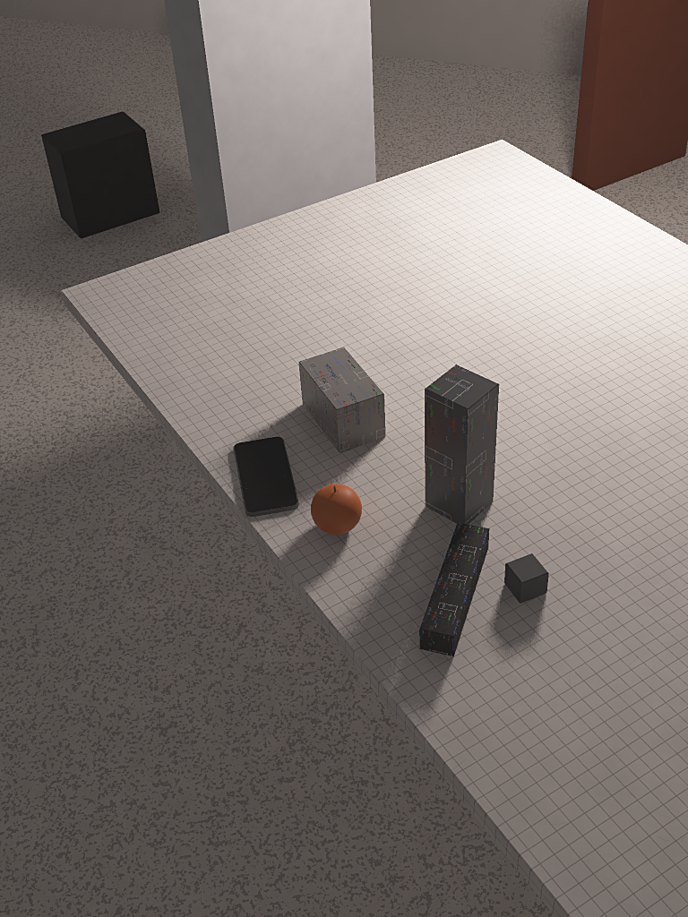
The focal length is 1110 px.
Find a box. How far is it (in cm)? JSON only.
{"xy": [460, 444], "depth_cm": 140.1}
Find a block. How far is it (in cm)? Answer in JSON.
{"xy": [526, 578], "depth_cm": 136.4}
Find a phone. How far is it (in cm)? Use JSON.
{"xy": [265, 476], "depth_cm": 157.4}
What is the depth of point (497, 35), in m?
4.13
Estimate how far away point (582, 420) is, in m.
1.65
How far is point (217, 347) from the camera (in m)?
1.83
